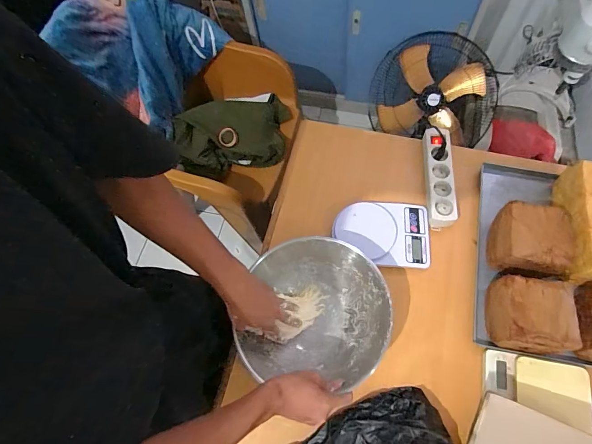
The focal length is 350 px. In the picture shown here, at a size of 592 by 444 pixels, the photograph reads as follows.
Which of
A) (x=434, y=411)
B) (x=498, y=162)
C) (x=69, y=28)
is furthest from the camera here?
(x=69, y=28)

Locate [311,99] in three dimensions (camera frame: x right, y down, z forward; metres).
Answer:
(0.084, -0.606, 1.717)

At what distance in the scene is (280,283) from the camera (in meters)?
0.681

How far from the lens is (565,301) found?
51.6 centimetres

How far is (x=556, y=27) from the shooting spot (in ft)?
3.752

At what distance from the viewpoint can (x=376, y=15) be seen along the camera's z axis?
1.316m

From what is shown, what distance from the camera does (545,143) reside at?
1.410 meters

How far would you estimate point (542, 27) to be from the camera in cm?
120.3

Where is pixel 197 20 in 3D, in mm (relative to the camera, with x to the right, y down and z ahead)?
(-295, -614, 1104)

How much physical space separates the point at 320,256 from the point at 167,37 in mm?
861

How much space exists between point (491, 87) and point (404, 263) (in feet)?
3.486

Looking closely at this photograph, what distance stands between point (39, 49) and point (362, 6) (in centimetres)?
103.6

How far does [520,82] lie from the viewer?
136.7cm

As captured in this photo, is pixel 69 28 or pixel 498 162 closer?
pixel 498 162

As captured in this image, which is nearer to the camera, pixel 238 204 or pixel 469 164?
pixel 469 164

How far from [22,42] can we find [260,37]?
0.825 meters

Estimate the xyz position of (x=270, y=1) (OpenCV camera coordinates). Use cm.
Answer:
(-8.9, -84.8, 135.7)

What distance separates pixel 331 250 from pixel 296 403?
0.251m

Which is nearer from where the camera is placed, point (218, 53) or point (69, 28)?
point (69, 28)

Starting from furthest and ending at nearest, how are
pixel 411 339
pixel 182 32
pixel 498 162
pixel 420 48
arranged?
pixel 420 48
pixel 182 32
pixel 498 162
pixel 411 339

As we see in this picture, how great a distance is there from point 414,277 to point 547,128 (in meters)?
1.310

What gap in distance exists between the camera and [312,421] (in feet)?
1.650

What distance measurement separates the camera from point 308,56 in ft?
5.059
